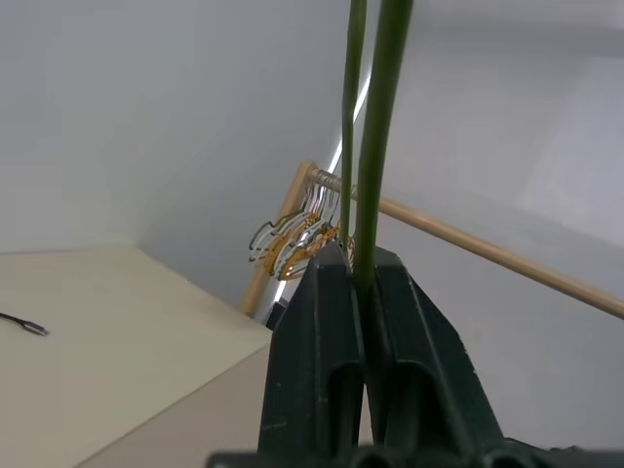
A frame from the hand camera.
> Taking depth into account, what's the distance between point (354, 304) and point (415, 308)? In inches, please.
0.4
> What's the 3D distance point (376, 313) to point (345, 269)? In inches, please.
0.4
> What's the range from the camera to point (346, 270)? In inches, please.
2.9
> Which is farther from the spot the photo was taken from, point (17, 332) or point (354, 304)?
point (17, 332)
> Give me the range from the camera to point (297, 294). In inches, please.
2.8
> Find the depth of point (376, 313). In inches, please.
2.7
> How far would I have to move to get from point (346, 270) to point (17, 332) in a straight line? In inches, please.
21.0
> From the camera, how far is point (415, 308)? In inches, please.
2.6
